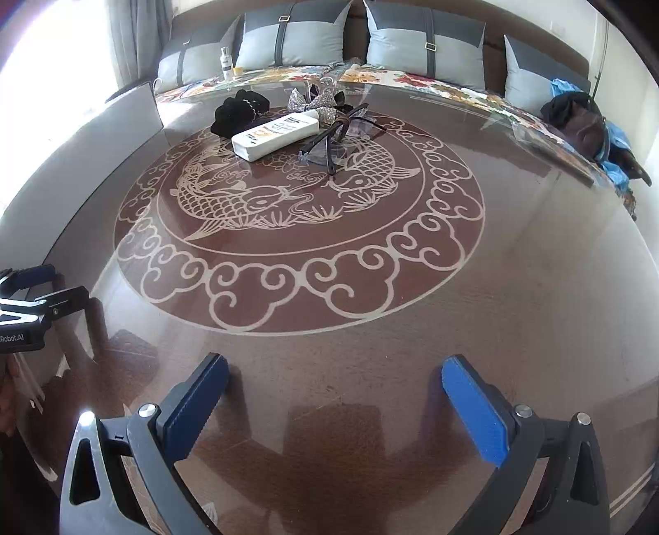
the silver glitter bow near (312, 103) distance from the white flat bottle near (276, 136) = 9.0 centimetres
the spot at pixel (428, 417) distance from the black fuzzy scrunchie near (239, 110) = 33.0 centimetres
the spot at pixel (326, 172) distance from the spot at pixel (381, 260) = 9.7 centimetres
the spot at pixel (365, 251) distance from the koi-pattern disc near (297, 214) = 5.4 centimetres
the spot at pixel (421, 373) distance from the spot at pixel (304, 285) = 7.6 centimetres
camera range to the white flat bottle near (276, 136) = 20.1 centimetres
